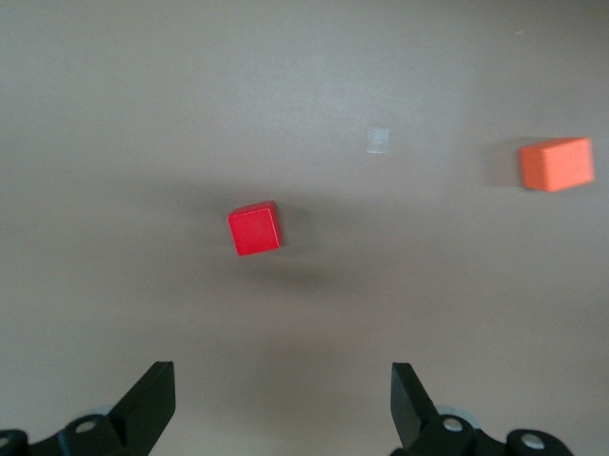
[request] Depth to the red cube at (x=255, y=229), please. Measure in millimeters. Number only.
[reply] 408
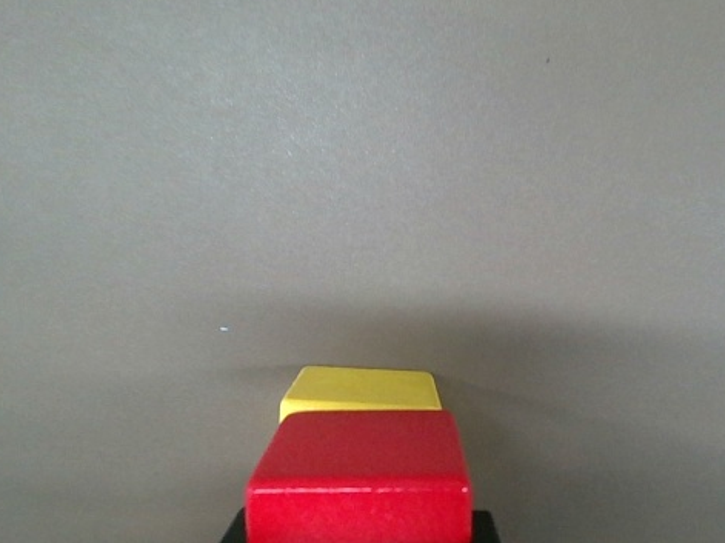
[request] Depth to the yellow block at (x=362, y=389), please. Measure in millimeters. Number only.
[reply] 201
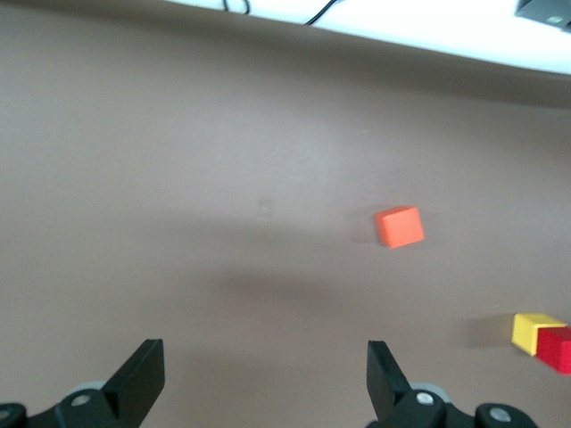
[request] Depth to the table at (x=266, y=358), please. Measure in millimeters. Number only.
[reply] 562
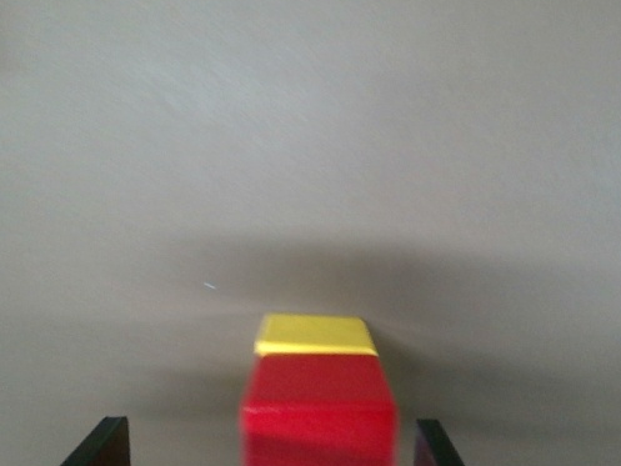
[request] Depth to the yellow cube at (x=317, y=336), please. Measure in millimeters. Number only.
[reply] 217
